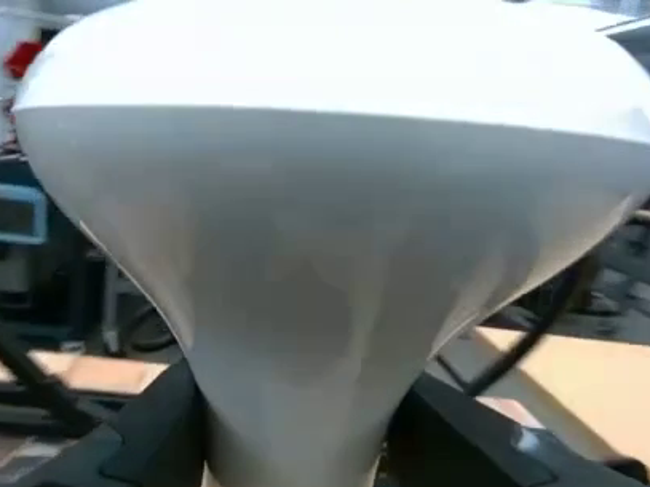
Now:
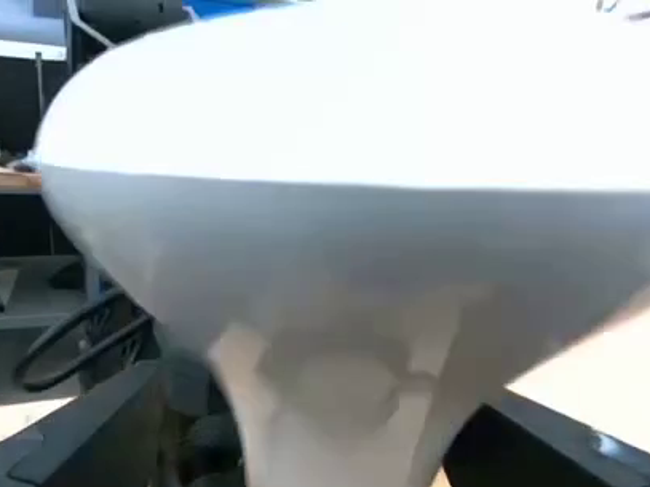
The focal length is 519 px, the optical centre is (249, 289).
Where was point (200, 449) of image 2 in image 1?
hidden
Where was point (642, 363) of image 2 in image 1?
out of view
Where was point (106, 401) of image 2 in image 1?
on the gripper
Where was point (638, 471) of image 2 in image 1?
on the gripper
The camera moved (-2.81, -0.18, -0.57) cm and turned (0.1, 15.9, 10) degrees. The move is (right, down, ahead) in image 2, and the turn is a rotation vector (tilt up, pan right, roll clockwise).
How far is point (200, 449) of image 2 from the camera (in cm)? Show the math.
Match in image 1: hidden, so can't triangulate
Estimated depth ≈ 21.5 cm
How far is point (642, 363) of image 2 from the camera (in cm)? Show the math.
Match in image 1: out of view, so can't triangulate
Estimated depth ≈ 77.0 cm
